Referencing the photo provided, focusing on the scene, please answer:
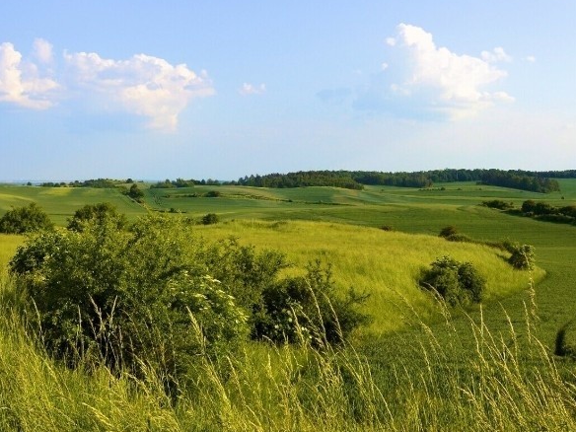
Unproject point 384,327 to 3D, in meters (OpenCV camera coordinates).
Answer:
(3.54, 4.15, 22.41)

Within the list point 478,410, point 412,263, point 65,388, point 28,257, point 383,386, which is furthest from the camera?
point 412,263

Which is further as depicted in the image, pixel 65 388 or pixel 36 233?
pixel 36 233

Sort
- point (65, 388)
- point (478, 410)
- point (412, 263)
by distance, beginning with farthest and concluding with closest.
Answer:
point (412, 263), point (65, 388), point (478, 410)

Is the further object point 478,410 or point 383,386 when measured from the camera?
point 383,386

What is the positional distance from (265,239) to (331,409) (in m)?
40.9

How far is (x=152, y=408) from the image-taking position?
5290 mm

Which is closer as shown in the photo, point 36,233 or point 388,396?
point 388,396

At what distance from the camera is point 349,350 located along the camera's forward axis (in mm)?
18415

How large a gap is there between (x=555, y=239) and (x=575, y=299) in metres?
44.8

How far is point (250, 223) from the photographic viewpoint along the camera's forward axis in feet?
219

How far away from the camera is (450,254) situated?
36682mm

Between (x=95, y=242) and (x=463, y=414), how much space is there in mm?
7908

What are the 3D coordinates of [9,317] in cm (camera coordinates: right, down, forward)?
(-452, 165, 938)

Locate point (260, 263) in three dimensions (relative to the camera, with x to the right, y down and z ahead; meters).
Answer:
(-0.91, 1.59, 19.70)

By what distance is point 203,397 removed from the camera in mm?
6047

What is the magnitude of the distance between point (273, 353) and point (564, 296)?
20495 millimetres

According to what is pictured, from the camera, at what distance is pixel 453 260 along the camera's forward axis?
32.6 m

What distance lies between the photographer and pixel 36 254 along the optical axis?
15.0m

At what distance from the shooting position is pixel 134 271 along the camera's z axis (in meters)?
10.3

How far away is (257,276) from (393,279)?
38.3 ft

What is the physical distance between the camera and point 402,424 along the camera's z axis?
17.7 ft

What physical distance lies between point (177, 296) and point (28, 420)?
19.9 feet
